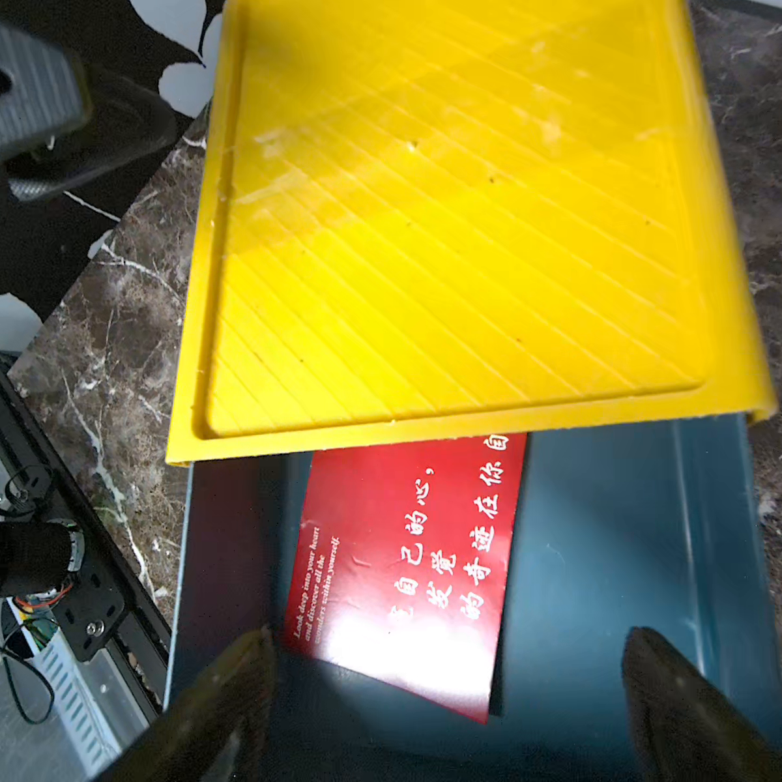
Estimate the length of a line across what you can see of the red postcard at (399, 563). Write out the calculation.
Real span ≈ 9.6 cm
Edges: (297, 549), (506, 579)
Span in pixels = √((506 − 297)² + (579 − 549)²) = 211 px
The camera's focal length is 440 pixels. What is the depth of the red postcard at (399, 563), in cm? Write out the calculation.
Depth = focal length × real span / span in pixels = 440 × 9.6 / 211 = 20.0 cm
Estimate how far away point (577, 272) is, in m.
0.13
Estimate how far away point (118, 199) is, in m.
0.57
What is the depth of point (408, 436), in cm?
12.9
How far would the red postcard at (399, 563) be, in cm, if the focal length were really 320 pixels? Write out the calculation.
Depth = focal length × real span / span in pixels = 320 × 9.6 / 211 = 14.6 cm
